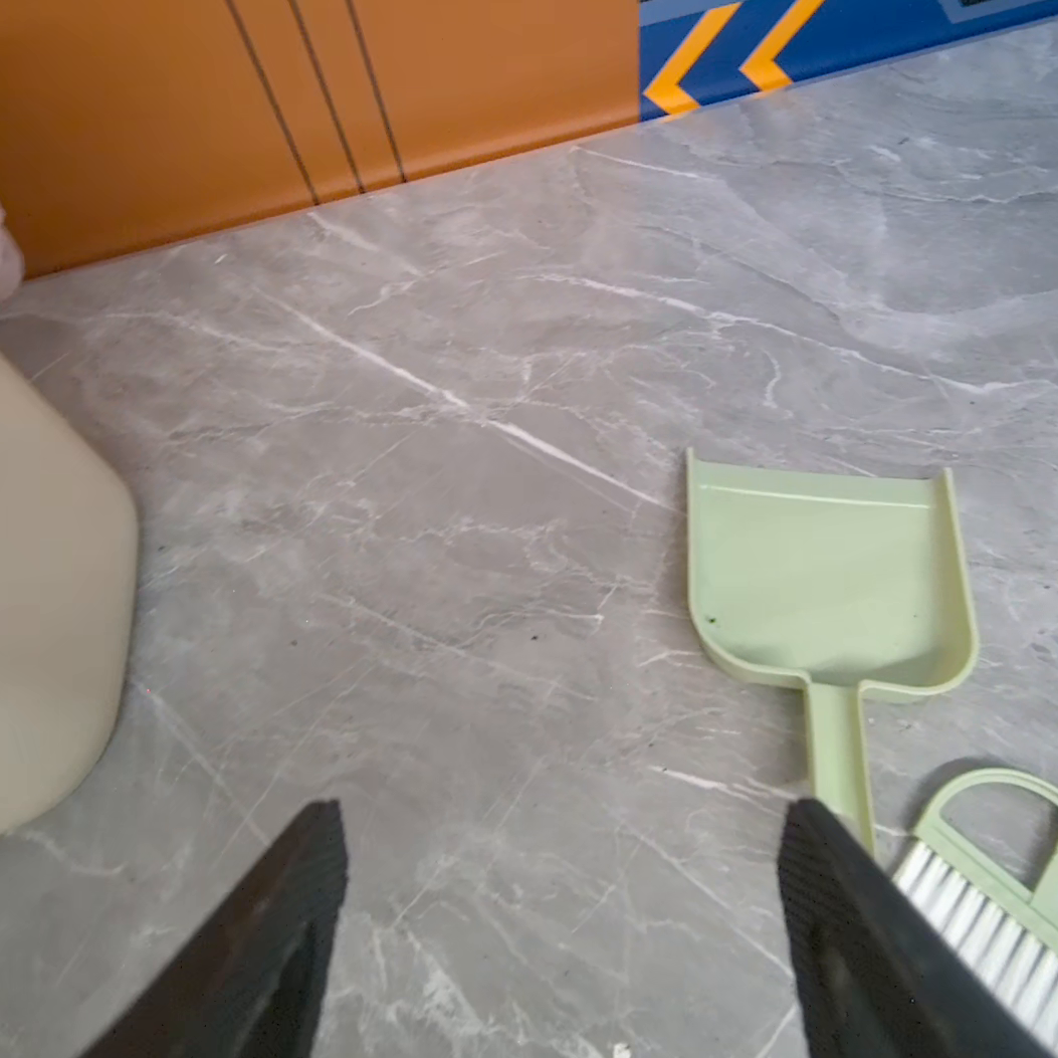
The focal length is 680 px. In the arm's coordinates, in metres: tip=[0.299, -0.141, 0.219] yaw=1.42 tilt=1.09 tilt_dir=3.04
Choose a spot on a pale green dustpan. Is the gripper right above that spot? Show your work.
Pale green dustpan: at (831, 606)
Where the gripper would land: (600, 924)
Error right in the picture: about 0.113 m
Error up in the picture: about 0.115 m
Picture right, in the arm's axes = (cos(yaw), sin(yaw)) = (cos(1.42), sin(1.42)) = (0.150, 0.989)
Picture up, in the arm's axes = (-sin(yaw), cos(yaw)) = (-0.989, 0.150)
Move = error right * picture right + error up * picture up = 0.113 * (0.150, 0.989) + 0.115 * (-0.989, 0.150) = (-0.097, 0.129) m
Target = tip + move = (0.299, -0.141) + (-0.097, 0.129) = (0.202, -0.012) m
Distance to move = sqrt((-0.097)^2 + 0.129^2) = 0.161 m
Lined up (within 0.02 m)? 0.161 >= 0.02, so no
